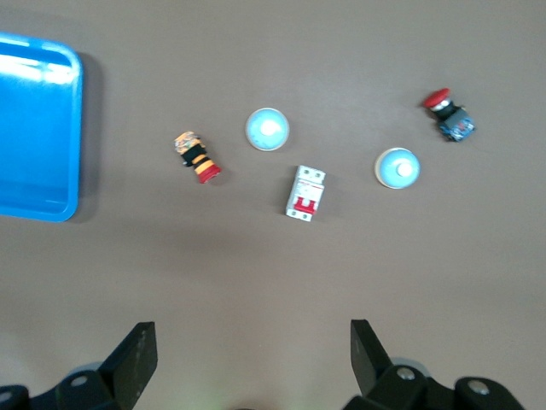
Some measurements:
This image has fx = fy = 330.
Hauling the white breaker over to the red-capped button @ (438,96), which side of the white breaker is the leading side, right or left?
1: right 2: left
1
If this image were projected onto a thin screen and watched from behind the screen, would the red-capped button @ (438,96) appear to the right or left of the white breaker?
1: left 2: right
1
